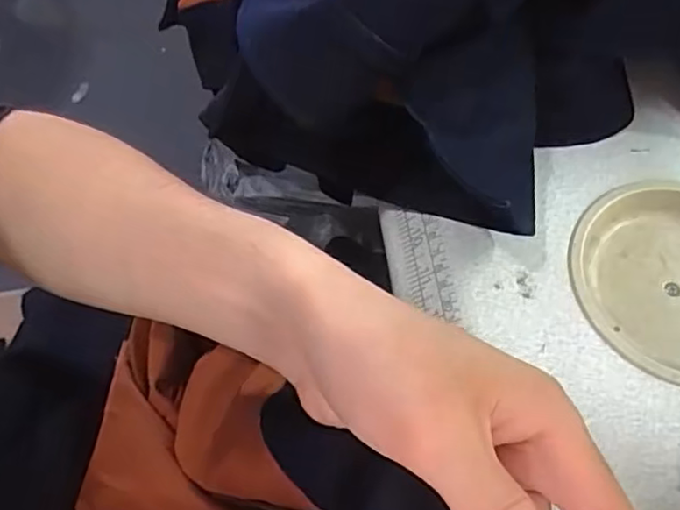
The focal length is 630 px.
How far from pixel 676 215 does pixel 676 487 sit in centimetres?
15.8

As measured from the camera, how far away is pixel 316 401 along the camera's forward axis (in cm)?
22.7

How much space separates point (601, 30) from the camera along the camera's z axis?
0.298m

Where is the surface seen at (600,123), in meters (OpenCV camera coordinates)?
(0.147, -0.074, 0.344)

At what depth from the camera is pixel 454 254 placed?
0.333m

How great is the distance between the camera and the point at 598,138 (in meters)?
0.362

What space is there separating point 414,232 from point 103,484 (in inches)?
8.73

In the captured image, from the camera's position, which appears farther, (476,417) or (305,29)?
(305,29)

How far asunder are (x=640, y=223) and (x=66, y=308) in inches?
20.85

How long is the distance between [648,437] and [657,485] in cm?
2.1

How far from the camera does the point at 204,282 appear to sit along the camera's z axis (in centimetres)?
25.4

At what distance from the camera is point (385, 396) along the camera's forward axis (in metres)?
0.186

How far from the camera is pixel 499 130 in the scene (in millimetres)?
307

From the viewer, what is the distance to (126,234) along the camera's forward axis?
270 mm

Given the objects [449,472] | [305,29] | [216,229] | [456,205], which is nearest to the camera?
[449,472]

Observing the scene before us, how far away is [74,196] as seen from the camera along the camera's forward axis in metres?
0.283

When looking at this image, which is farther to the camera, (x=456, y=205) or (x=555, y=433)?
(x=456, y=205)

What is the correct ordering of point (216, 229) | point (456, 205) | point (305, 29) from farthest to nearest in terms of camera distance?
point (456, 205)
point (305, 29)
point (216, 229)

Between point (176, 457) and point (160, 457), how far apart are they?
10mm

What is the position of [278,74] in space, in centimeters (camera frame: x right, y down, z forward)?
(-2.9, -8.5, 30.1)

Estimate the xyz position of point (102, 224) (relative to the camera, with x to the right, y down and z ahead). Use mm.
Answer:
(-100, -13, 276)

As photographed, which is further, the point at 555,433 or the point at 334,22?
the point at 334,22

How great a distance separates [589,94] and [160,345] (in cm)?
27.7
